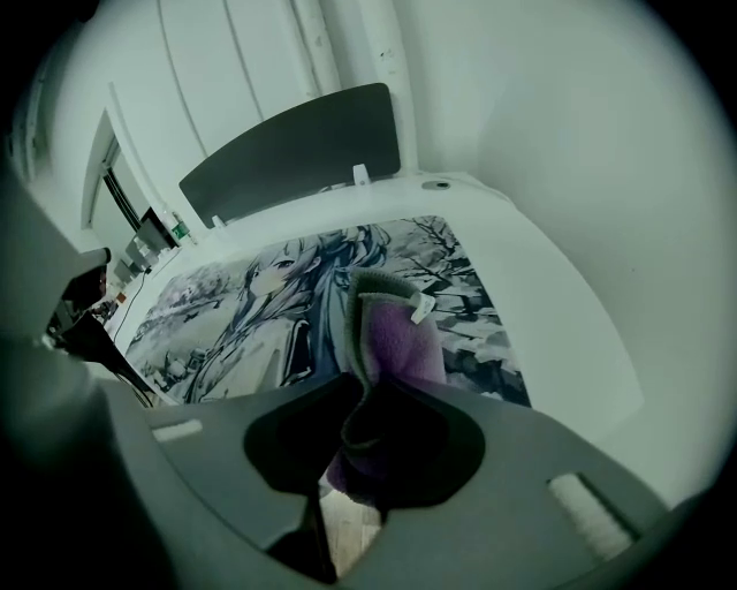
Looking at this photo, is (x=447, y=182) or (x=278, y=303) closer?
(x=278, y=303)

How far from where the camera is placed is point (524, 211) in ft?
1.112

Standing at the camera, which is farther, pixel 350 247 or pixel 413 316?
pixel 350 247

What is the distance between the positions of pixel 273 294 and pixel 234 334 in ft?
0.236

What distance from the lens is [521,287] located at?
0.483 ft

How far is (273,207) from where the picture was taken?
518 mm

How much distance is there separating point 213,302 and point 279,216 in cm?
30.3

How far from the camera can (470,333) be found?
13.1cm

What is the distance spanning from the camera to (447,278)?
0.174 metres

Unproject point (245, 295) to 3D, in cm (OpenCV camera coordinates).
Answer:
(-18.3, 1.0, 22.7)

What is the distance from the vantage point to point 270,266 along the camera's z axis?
26.3cm

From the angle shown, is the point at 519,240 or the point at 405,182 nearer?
the point at 519,240

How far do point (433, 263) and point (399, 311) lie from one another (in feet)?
0.360

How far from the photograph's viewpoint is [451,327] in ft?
0.454

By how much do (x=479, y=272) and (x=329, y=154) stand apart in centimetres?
47.2

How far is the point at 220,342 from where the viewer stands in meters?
0.176

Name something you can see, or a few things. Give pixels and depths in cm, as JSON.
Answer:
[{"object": "purple cloth", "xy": [397, 340], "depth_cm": 10.6}]

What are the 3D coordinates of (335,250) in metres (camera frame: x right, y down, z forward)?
(-0.050, -0.056, 0.250)
